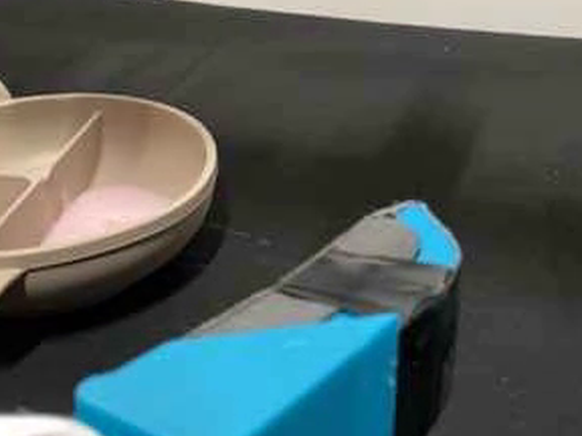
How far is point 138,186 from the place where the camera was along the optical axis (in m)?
0.464

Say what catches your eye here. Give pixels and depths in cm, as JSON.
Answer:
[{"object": "beige divided bowl", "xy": [35, 182], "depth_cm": 40.6}]

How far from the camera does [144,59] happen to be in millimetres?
644

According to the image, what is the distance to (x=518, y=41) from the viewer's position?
25.57 inches

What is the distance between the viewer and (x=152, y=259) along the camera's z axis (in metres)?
0.387

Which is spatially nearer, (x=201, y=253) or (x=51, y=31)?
(x=201, y=253)

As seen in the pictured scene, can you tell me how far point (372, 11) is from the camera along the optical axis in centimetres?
71.5

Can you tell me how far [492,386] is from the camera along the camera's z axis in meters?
0.355

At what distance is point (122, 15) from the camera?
72.8 centimetres

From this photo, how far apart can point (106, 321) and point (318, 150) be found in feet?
0.581

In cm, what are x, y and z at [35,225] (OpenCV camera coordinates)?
(-11.8, 0.3, 41.2)

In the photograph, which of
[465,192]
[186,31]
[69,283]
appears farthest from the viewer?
[186,31]

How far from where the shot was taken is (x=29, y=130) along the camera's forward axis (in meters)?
0.479

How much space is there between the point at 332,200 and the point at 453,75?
0.183m

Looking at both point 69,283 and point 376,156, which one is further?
point 376,156

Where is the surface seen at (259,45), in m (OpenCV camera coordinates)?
(-0.024, -0.132, 0.665)

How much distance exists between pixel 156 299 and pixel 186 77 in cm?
24.8

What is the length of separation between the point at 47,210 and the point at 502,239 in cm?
21.9
